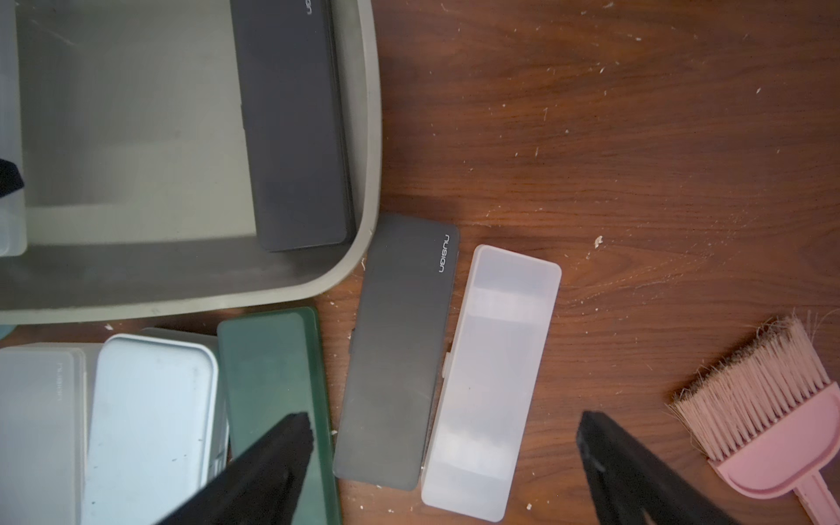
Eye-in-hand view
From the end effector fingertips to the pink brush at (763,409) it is 32.5 centimetres.
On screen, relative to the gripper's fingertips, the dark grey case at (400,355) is higher.
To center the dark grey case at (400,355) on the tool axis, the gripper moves 2.5 centimetres left and 7.4 centimetres down.
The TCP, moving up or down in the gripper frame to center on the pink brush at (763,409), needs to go 12.5 centimetres down.
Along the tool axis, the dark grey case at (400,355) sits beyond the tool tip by 11.3 centimetres.
